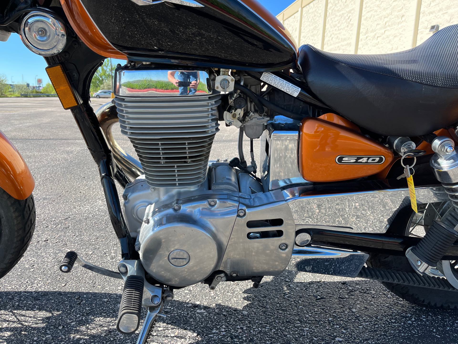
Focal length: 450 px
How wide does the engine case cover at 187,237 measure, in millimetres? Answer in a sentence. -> The true width of the engine case cover at 187,237 is 250 millimetres.
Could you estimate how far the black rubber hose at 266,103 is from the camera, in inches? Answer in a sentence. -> The camera sees the black rubber hose at 266,103 at a depth of 37.9 inches.
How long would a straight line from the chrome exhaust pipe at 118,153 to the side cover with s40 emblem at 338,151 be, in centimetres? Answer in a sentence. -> The vector from the chrome exhaust pipe at 118,153 to the side cover with s40 emblem at 338,151 has a length of 57.2 centimetres.
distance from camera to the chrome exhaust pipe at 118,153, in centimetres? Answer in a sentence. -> Relative to the camera, the chrome exhaust pipe at 118,153 sits at a depth of 117.2 centimetres.
